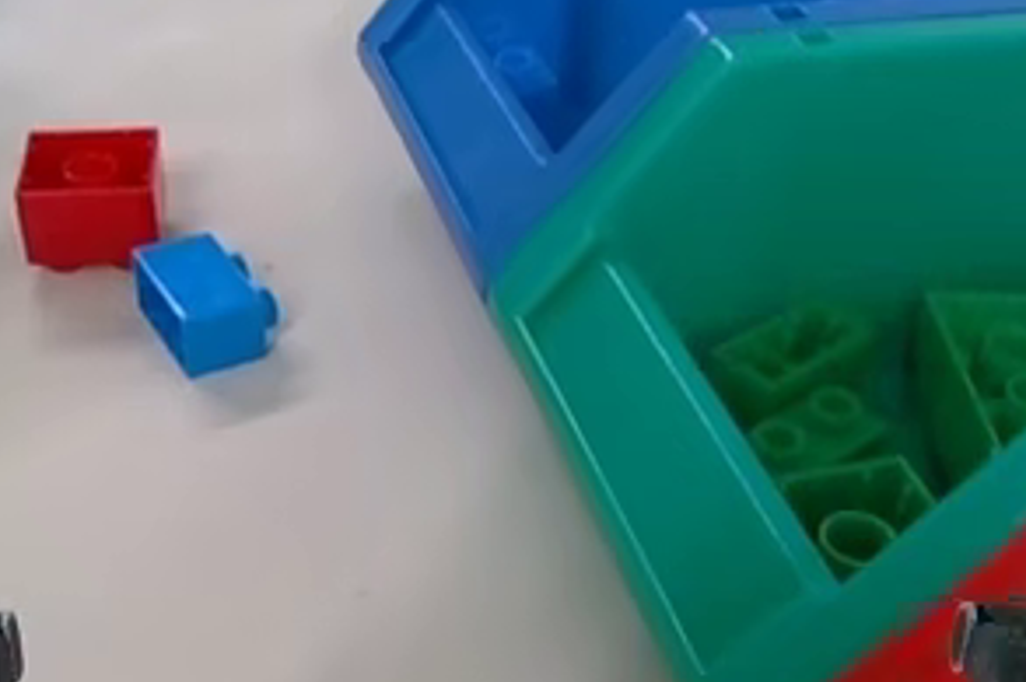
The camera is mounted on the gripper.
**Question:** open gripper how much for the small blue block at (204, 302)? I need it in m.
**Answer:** 0.025 metres

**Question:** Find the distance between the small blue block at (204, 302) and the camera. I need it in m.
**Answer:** 0.297 metres

